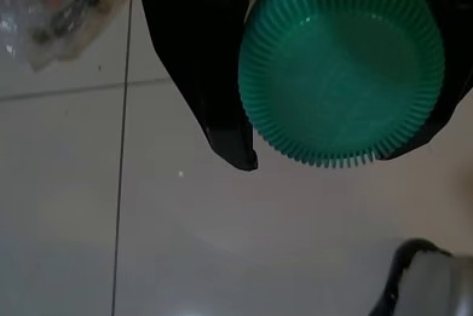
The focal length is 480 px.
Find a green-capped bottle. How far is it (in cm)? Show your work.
Location: (342, 53)
Edges: (242, 46), (443, 46)
Apparent size = 443 - 242 = 201 px
Actual size ~ 2.9 cm
Distance = focal length * actual size / apparent size = 480 * 2.9 / 201 = 6.9 cm
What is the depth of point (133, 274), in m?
0.57
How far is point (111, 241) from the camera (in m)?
0.58
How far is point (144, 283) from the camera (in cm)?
56.3
